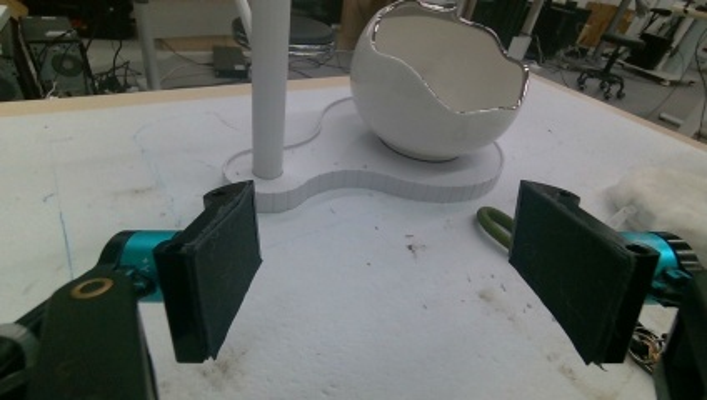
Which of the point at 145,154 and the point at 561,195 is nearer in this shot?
the point at 561,195

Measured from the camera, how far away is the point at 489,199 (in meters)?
0.288

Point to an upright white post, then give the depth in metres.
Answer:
[269, 84], 0.208 metres

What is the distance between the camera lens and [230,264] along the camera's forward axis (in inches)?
3.29

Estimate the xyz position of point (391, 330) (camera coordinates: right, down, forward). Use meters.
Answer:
(0.018, 0.065, 0.179)

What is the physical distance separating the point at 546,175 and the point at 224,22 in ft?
5.757

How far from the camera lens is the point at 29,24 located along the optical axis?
4.130 ft

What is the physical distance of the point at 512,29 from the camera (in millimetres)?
1297

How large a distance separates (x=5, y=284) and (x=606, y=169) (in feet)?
1.551

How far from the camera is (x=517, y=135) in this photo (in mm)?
400

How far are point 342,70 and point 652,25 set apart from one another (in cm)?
300.1

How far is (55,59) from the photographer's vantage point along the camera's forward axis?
1.222 metres

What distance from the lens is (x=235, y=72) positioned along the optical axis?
6.630 feet

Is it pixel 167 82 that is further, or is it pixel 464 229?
pixel 167 82

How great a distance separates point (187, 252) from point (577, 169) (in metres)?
0.390

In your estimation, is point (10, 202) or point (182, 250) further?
point (10, 202)

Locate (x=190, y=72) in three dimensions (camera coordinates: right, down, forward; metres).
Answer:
(-0.908, -0.713, 2.008)

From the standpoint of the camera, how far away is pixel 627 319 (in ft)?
0.228

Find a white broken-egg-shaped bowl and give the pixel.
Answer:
[434, 84]
